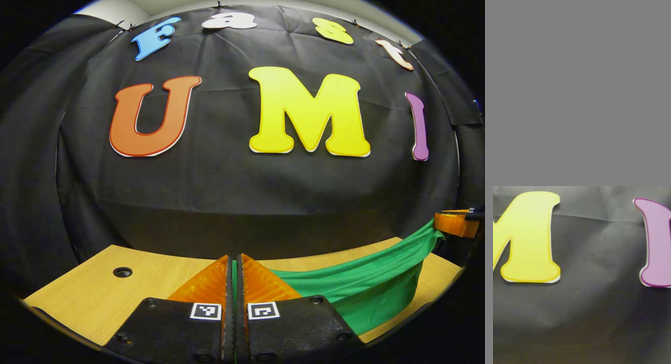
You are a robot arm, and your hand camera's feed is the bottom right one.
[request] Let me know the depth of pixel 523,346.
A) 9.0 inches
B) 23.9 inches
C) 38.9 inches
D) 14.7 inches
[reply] D) 14.7 inches
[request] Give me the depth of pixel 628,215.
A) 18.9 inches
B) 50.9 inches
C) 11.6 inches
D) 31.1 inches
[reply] A) 18.9 inches
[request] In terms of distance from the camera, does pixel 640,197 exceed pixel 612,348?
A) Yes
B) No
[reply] A) Yes
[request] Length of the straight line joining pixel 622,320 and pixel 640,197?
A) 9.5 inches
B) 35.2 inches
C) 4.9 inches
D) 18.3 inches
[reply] D) 18.3 inches
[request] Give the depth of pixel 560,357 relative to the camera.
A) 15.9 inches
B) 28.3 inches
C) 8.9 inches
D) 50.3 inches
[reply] A) 15.9 inches
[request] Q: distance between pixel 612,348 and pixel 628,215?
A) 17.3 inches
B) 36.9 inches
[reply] A) 17.3 inches
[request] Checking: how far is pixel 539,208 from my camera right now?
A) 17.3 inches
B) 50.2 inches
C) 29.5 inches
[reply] A) 17.3 inches
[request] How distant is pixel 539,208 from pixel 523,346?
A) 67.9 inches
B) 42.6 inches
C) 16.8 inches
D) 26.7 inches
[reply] C) 16.8 inches
